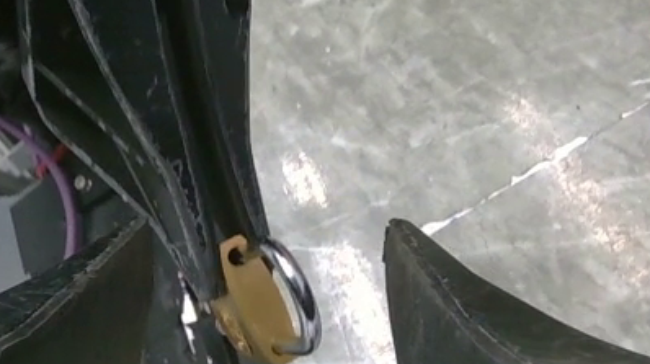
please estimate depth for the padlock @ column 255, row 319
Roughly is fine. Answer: Somewhere near 17 cm.
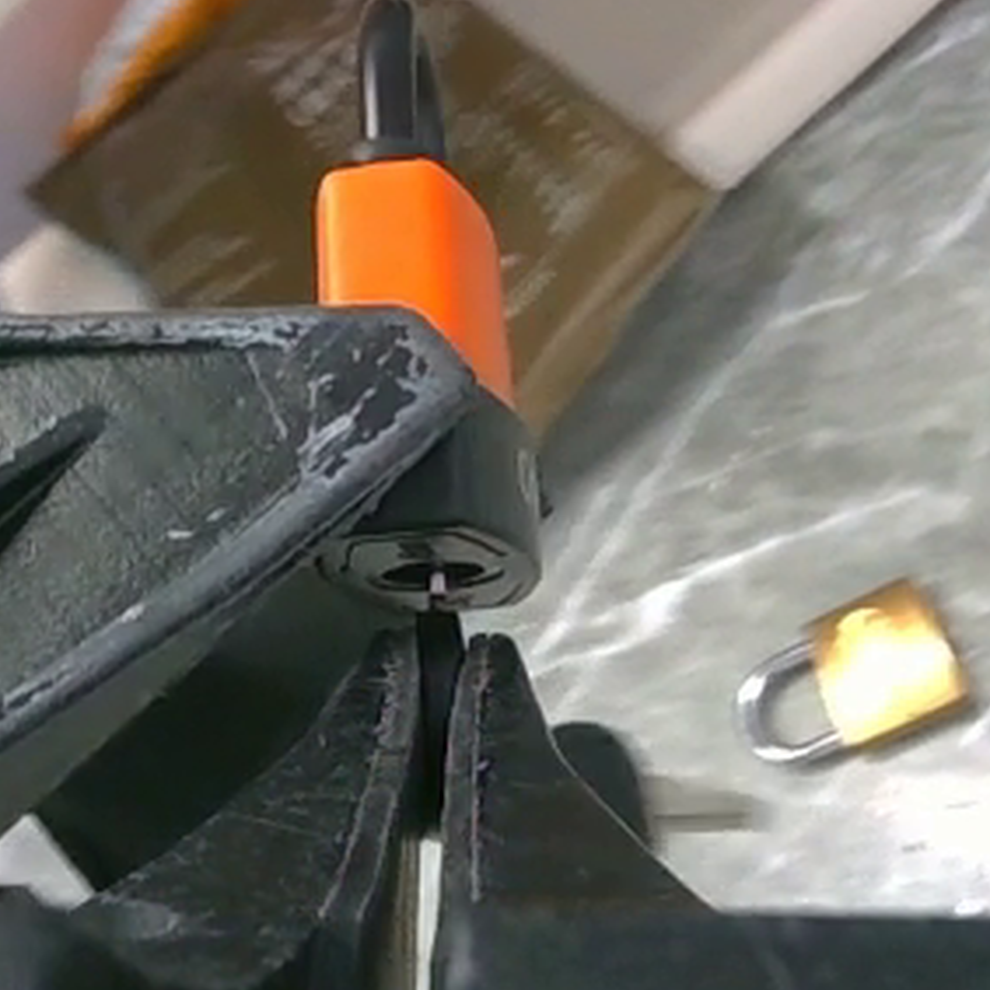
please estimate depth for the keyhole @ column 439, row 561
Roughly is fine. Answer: Somewhere near 15 cm.
